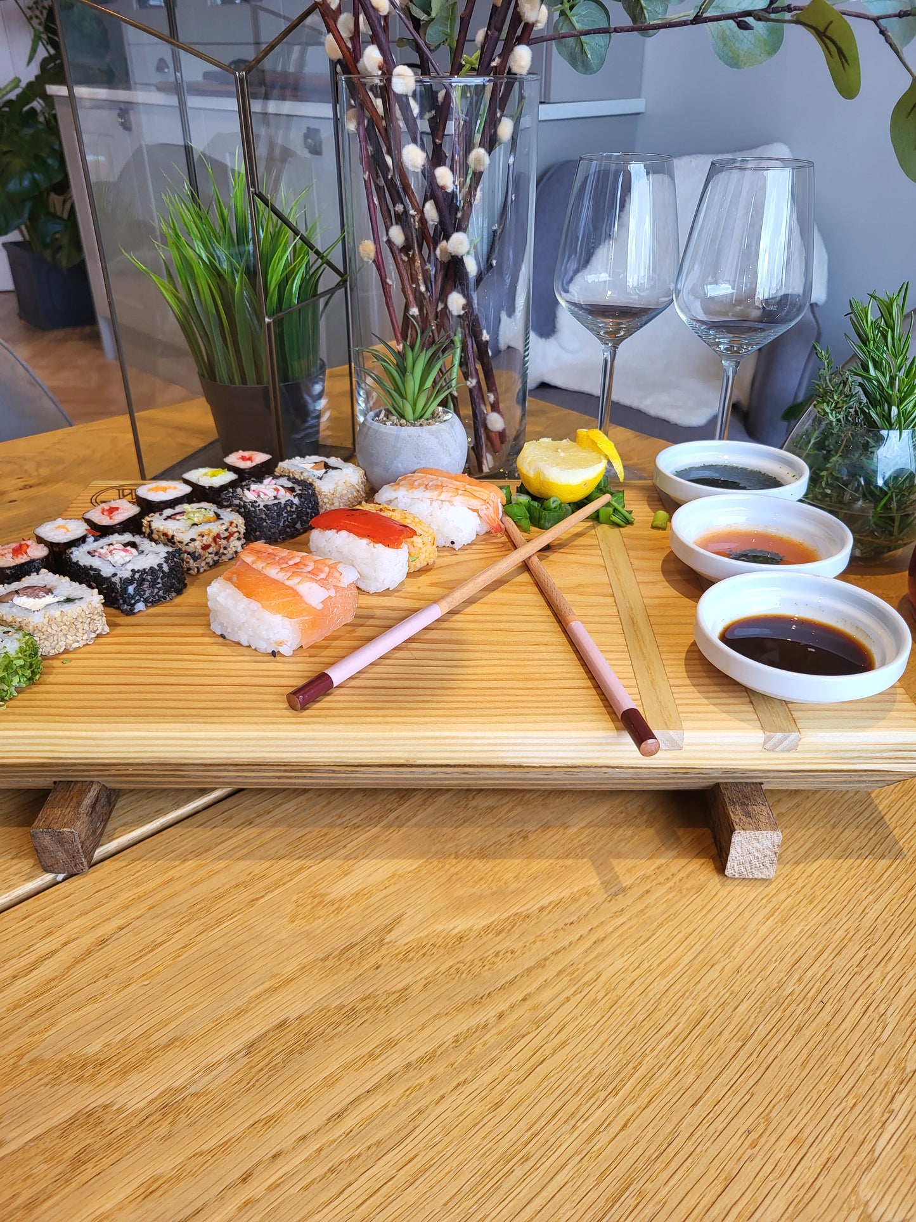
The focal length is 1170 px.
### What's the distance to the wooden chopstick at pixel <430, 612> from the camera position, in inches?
around 23.6in

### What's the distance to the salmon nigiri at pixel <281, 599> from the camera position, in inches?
around 23.1in

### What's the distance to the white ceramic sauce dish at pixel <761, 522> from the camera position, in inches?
around 26.6in

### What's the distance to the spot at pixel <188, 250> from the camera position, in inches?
around 29.0in

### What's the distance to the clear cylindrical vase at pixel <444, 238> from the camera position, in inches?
around 28.0in

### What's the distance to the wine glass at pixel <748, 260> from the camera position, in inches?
around 28.2in

